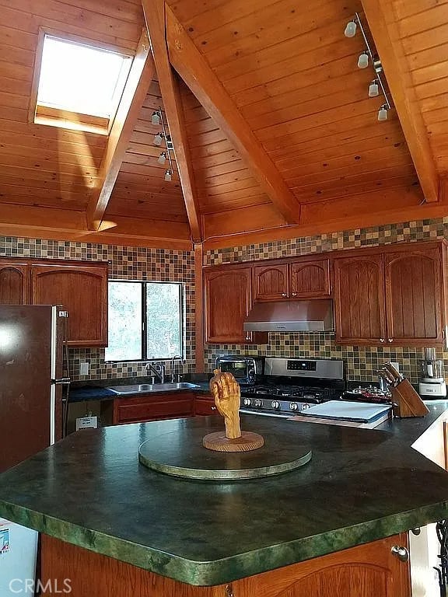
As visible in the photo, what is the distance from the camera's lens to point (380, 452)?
1.87 meters

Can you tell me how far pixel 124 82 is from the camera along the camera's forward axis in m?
4.18

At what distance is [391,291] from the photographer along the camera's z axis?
441 cm

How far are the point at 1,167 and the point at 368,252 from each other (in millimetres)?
3335

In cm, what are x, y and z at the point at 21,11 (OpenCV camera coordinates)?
(-135, -192, 346)

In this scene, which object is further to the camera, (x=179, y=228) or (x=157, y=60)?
(x=179, y=228)

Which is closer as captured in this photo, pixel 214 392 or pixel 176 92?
pixel 214 392

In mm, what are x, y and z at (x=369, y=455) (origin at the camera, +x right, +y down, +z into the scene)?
(512, 553, 1824)

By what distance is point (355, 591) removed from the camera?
55.4 inches

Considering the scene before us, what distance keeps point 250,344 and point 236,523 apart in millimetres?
4430

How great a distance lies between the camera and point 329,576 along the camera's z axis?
136cm

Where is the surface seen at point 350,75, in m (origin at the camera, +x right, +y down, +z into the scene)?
(0.90, -1.59, 3.68)

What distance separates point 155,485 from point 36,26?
3356 millimetres

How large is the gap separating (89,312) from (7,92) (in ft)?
6.98

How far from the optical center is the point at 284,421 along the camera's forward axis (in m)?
2.45

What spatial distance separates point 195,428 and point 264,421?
0.35 meters

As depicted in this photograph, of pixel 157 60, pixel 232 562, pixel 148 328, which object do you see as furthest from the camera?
pixel 148 328

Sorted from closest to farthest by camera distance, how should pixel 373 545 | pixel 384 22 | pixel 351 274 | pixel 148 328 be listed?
pixel 373 545
pixel 384 22
pixel 351 274
pixel 148 328

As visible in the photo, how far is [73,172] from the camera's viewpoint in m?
4.87

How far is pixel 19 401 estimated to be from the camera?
412 centimetres

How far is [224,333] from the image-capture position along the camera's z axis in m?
5.68

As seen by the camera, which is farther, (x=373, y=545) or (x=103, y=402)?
(x=103, y=402)

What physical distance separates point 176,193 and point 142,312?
1391 millimetres
